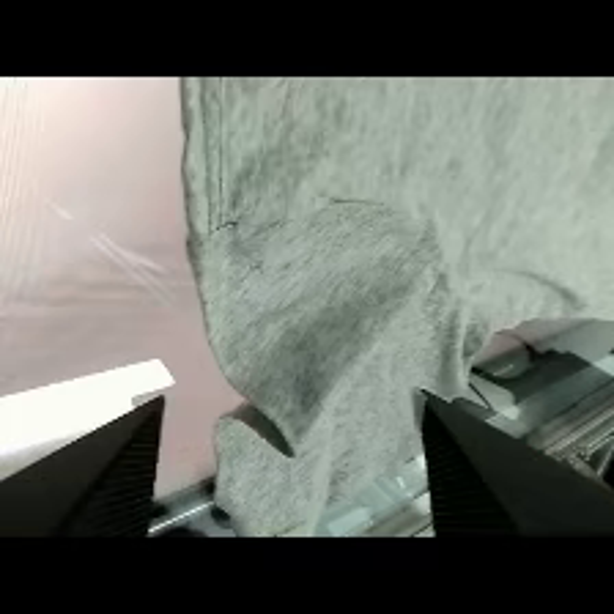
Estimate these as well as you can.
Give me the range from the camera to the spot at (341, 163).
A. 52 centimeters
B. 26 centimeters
B
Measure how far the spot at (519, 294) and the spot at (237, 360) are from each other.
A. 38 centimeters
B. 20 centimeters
B
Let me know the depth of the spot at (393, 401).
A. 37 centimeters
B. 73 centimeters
A
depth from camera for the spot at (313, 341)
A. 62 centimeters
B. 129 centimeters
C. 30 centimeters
C
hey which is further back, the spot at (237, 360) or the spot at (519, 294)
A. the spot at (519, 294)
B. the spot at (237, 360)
A
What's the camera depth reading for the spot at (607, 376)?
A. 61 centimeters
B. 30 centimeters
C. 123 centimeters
A
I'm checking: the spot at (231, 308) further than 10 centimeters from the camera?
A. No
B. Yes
B
